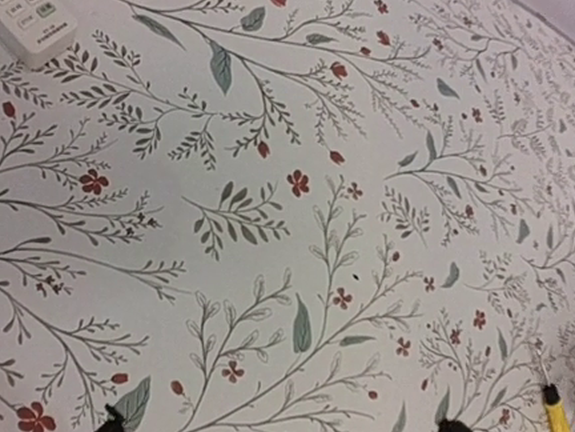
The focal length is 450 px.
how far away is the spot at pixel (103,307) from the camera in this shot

Roughly 21.4cm.

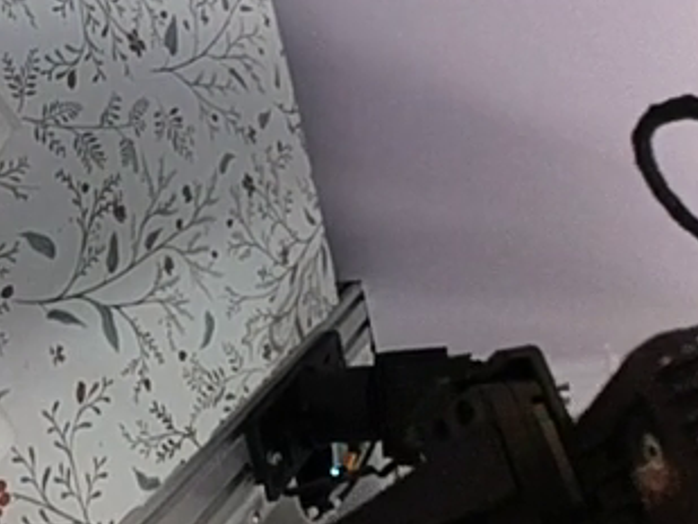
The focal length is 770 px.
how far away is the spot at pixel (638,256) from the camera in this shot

Roughly 72.1cm.

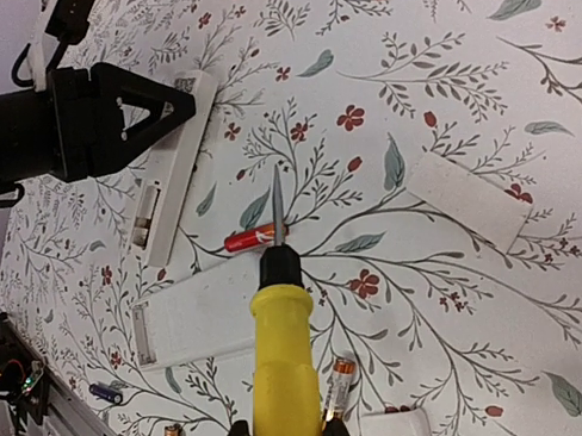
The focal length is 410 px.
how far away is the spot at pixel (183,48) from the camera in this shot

Roughly 34.6cm.

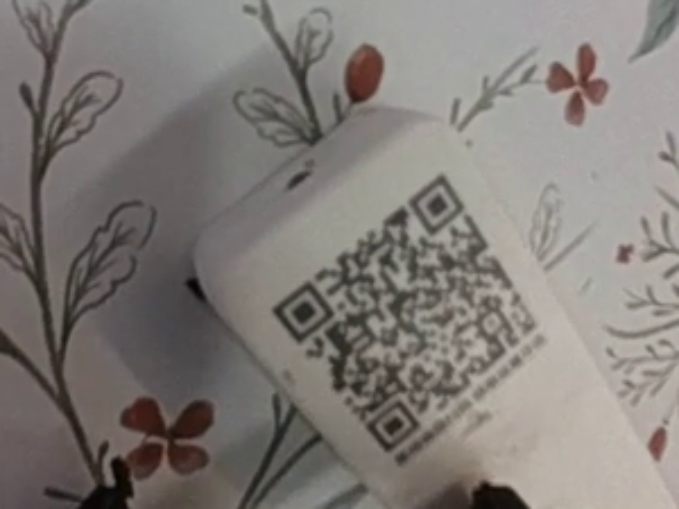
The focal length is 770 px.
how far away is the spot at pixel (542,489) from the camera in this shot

Roughly 10.6cm.

